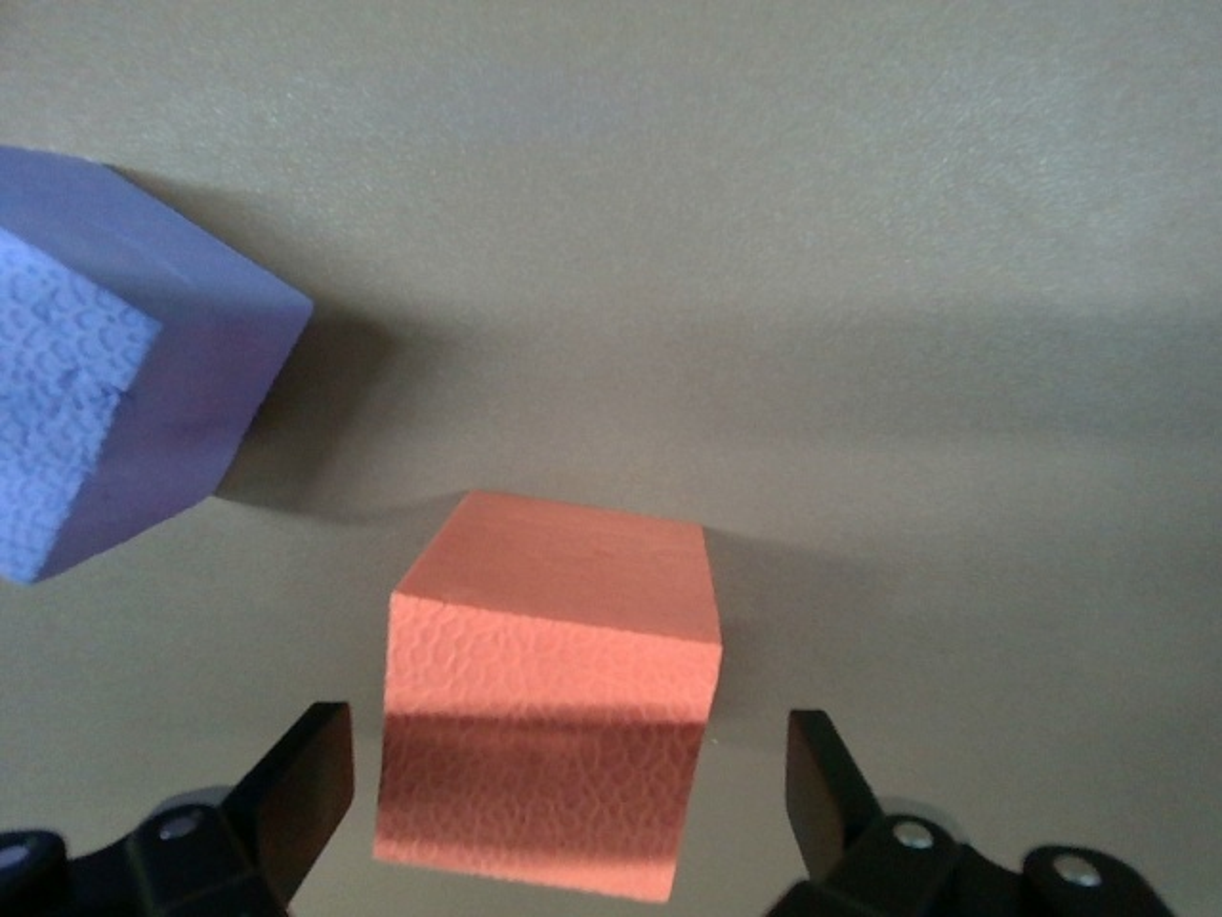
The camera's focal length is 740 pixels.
I need the width of the orange block at (552, 715).
a) 3.4 inches b) 1.5 inches c) 5.1 inches d) 2.3 inches
d) 2.3 inches
Camera-to-purple block at (115, 430) range?
a) 2.7 inches b) 9.3 inches c) 5.0 inches d) 1.4 inches
c) 5.0 inches
